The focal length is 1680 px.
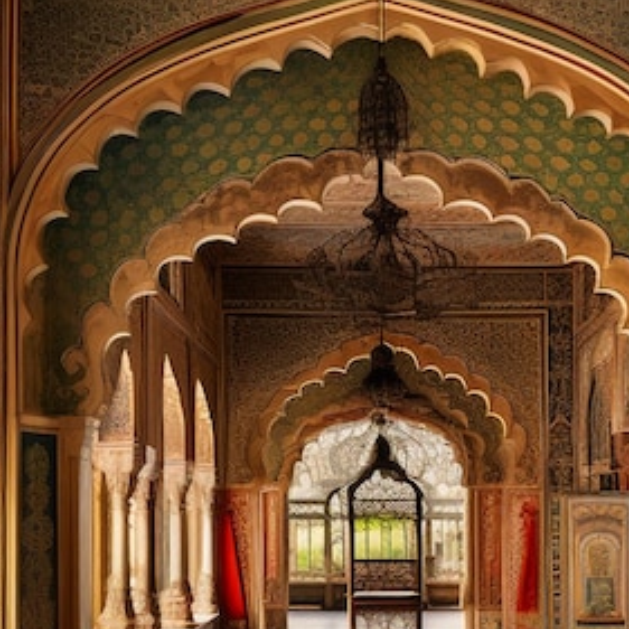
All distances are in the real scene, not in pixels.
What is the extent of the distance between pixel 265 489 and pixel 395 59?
11126 mm

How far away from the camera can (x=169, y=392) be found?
618 inches

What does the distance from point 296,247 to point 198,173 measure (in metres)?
8.74

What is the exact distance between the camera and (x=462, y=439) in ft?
66.3

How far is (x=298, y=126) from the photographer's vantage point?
30.1 ft

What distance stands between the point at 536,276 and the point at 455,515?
11.0m

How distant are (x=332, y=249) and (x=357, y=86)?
322 inches

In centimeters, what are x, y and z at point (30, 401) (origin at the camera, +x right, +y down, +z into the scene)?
(-148, 46, 877)

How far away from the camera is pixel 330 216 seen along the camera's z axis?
16247mm

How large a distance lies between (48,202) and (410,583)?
11937 millimetres

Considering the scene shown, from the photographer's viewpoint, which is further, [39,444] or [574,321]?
[574,321]

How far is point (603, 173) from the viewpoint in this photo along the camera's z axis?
9.03 m

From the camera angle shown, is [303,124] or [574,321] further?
[574,321]

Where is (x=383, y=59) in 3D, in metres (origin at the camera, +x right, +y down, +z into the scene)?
(0.34, -1.26, 8.39)

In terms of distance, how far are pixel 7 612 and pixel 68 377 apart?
51.3 inches

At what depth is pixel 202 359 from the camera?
57.7ft

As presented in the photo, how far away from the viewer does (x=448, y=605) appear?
28180mm

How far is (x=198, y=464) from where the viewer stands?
61.0 feet

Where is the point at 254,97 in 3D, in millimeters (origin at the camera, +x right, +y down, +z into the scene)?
(-323, -1166, 9166)

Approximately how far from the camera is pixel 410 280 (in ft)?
31.8

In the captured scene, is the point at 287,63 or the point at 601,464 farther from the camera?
the point at 601,464
